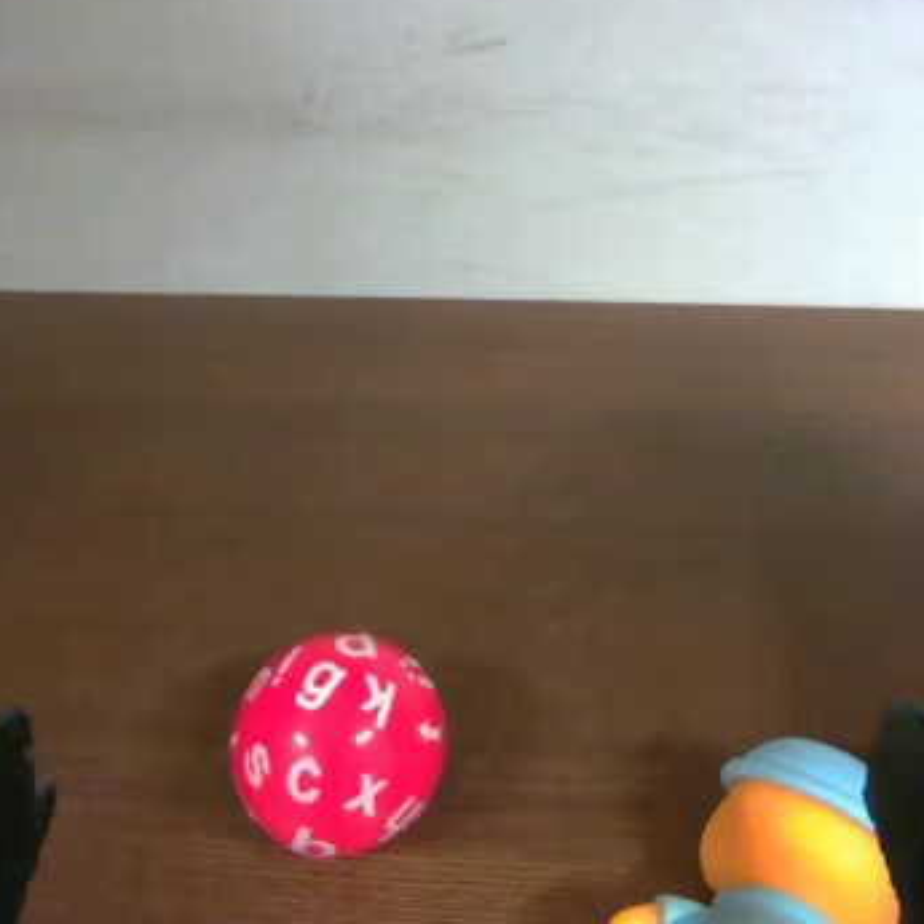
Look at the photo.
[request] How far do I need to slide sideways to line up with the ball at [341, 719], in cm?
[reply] left by 3
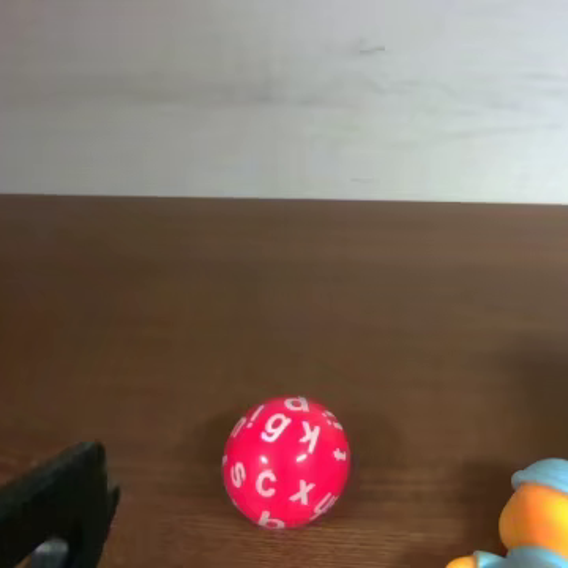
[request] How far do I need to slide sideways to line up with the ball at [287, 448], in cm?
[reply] left by 3
